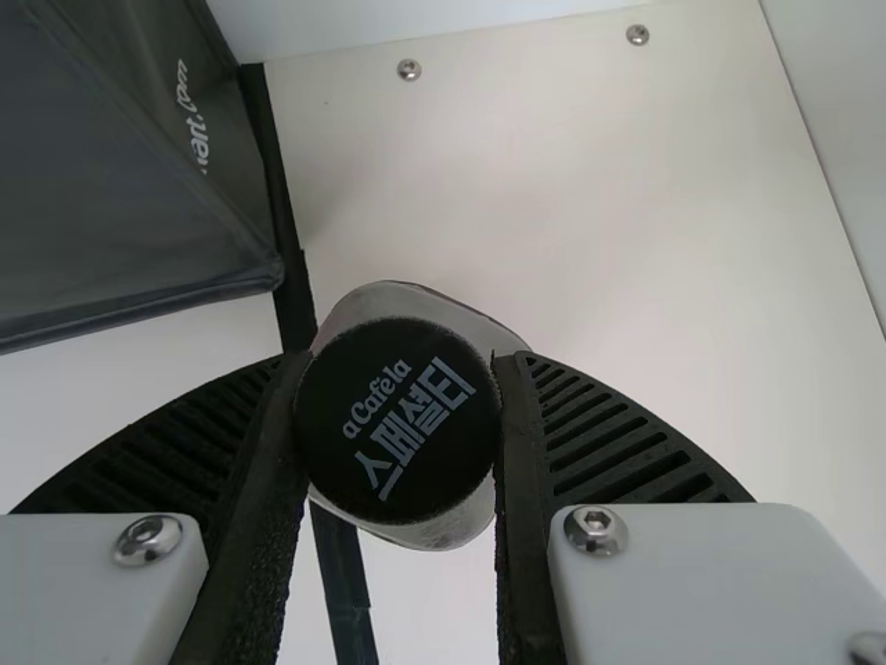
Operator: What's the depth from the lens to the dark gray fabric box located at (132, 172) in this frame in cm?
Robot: 15.7 cm
